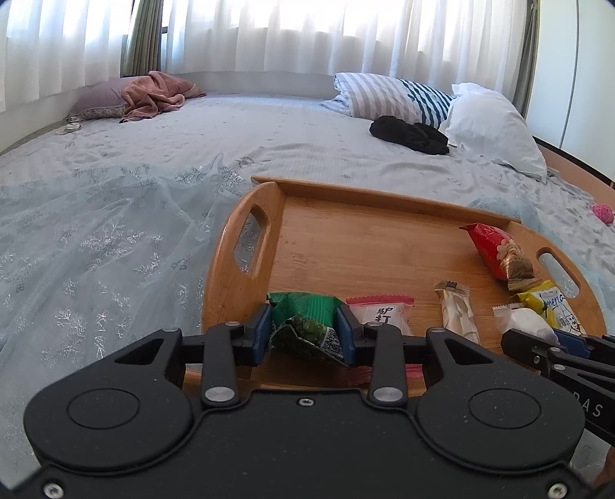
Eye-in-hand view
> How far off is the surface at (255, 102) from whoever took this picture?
Approximately 108.8 centimetres.
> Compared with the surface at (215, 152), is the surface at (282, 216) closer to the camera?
Yes.
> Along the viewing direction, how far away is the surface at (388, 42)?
Approximately 125.9 centimetres.
